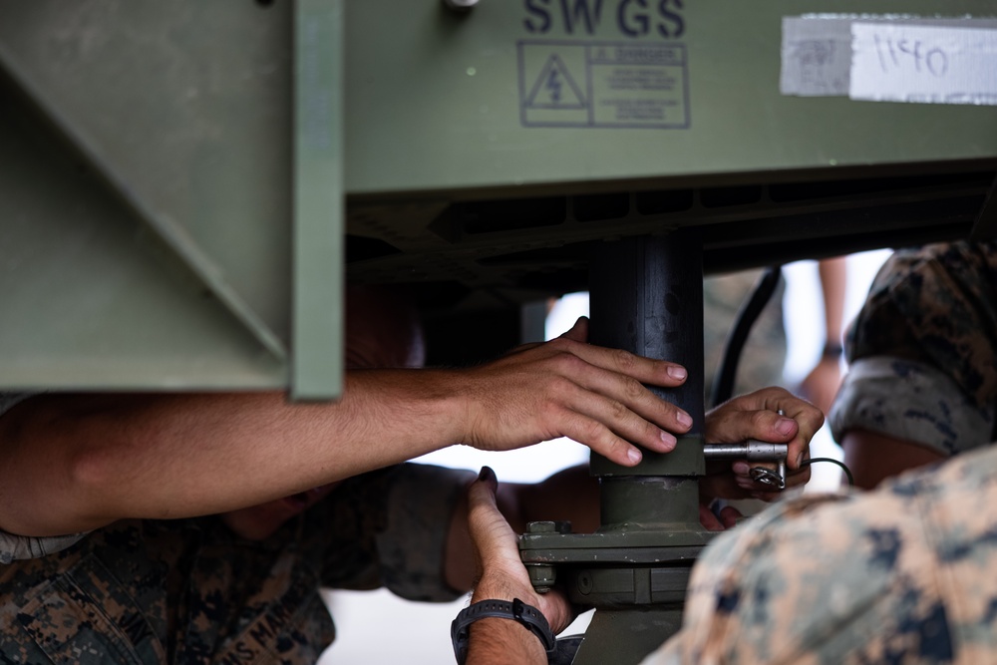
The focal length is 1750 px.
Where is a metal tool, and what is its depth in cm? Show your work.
Pixel: (754, 456)
Edge pixels: (704, 444), (785, 469)
Size in pixels = sqrt((785 - 704)^2 + (469 - 444)^2) = 85 px
Physical size: about 7.3 cm
Depth = focal length * physical size / size in pixels = 1750 * 7.3 / 85 = 150.3 cm
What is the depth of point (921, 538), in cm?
110.8
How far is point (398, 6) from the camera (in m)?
1.290
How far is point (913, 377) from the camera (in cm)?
189.7
